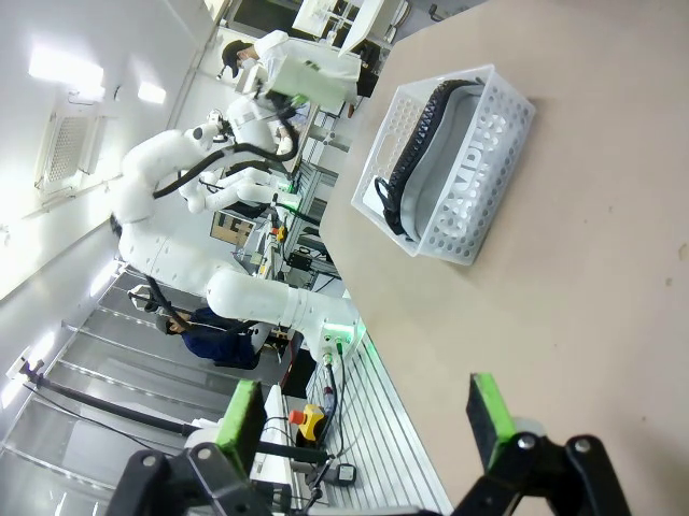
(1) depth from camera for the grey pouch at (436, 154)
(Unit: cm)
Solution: 40.2cm.
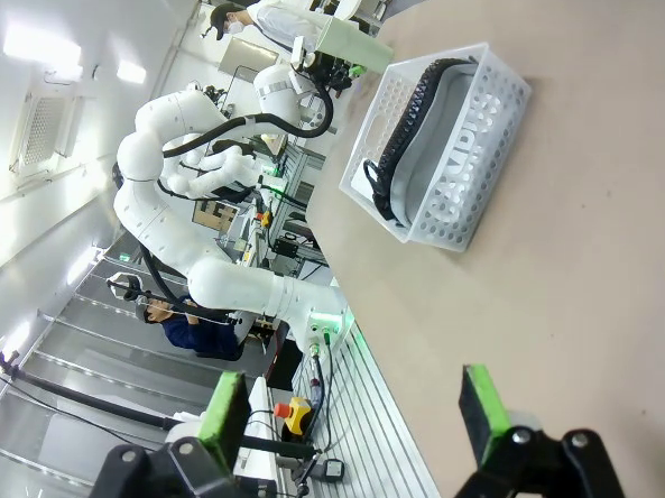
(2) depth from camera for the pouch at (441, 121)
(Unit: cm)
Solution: 40.4cm.
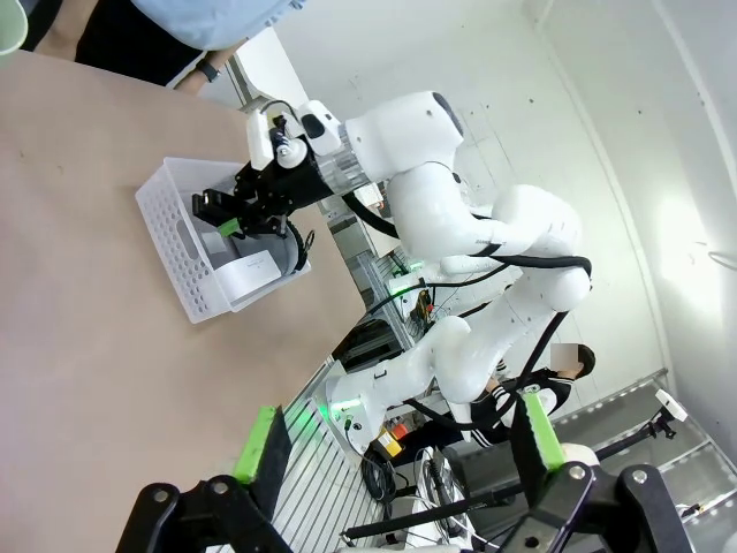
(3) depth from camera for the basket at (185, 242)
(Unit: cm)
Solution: 47.5cm.
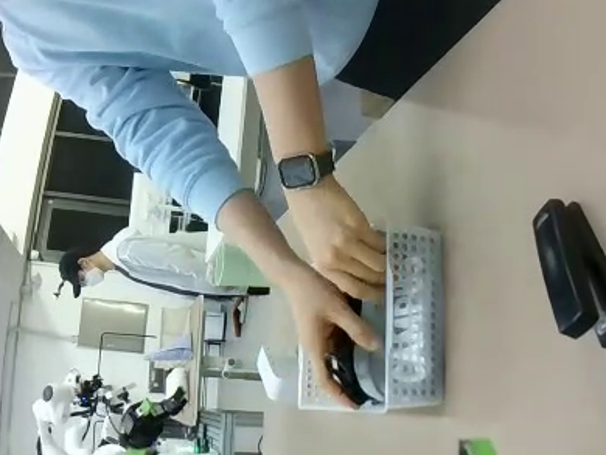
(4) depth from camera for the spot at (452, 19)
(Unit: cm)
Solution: 72.9cm.
